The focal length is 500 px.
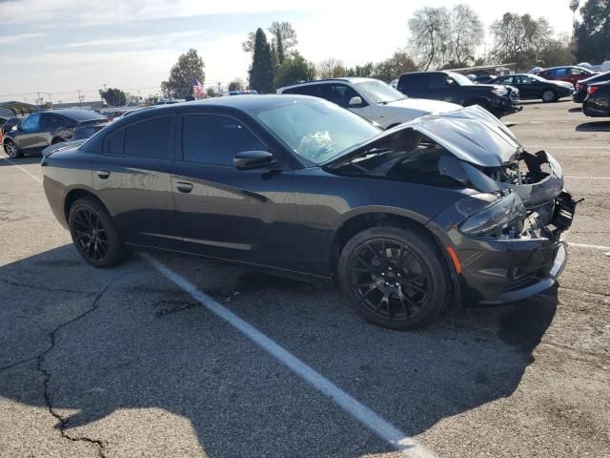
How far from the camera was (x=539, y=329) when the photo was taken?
136 inches

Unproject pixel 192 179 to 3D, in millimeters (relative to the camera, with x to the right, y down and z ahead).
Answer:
(-968, -421, 4316)

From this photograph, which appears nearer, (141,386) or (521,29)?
(141,386)

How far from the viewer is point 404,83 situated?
16.6 meters

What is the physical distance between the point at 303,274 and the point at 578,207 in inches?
163

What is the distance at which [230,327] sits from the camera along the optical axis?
12.7 ft

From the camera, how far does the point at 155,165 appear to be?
4602 millimetres

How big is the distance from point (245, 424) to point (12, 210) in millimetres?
7727

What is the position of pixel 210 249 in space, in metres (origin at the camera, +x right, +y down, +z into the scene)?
(-0.83, 0.18, 4.41)

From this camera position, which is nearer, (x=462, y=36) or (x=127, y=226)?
(x=127, y=226)

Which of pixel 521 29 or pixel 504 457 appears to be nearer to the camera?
pixel 504 457

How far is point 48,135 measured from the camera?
1609cm

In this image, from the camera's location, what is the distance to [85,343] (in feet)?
12.5

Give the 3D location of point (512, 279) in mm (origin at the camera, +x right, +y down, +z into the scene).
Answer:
(1329, 321, 3229)

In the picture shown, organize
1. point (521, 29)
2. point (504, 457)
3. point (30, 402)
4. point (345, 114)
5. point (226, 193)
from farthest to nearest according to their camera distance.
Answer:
point (521, 29) → point (345, 114) → point (226, 193) → point (30, 402) → point (504, 457)

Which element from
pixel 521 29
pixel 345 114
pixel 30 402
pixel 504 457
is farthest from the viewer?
pixel 521 29

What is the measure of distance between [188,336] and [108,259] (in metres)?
1.96

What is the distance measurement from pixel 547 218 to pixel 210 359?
273cm

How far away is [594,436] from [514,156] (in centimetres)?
212

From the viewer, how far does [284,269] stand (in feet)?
13.2

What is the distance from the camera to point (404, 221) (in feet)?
11.4

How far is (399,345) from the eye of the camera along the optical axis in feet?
11.2

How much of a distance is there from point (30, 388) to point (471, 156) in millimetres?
3334
